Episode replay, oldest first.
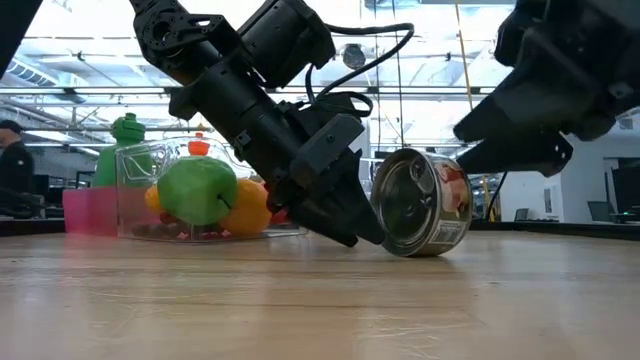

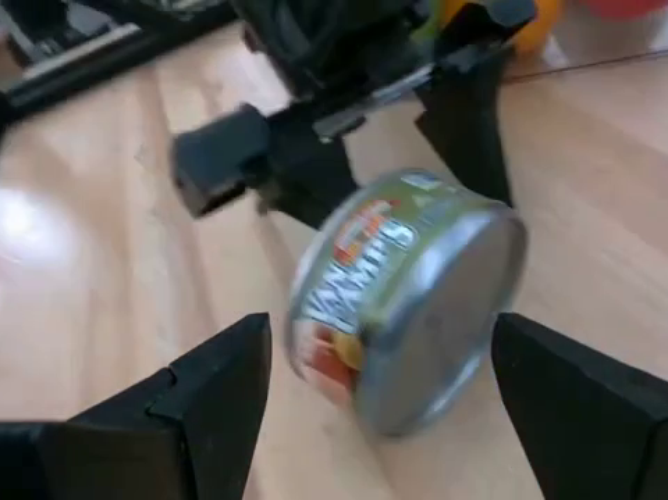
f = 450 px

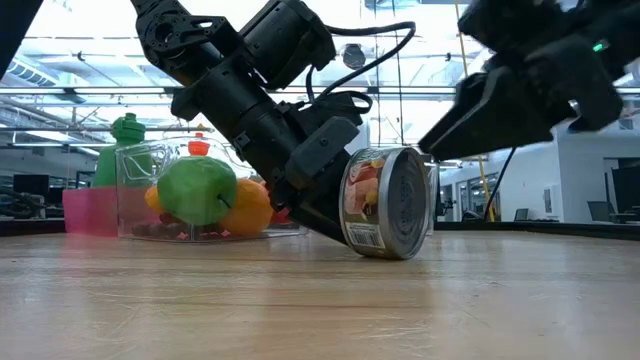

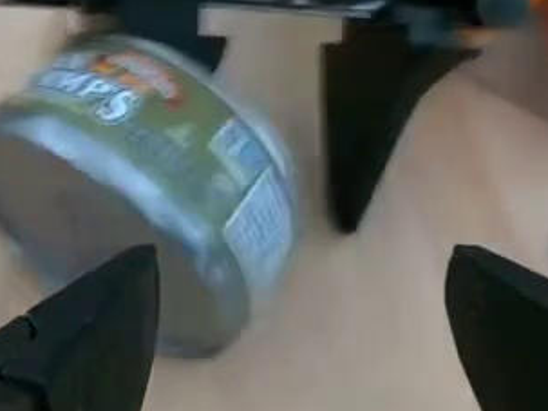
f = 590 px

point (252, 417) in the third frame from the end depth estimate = 8.8 cm.
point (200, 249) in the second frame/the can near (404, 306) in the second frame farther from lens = Point (200, 249) in the second frame.
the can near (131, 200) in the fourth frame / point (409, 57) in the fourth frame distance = 11.5 cm.
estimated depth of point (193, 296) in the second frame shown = 24.6 cm.
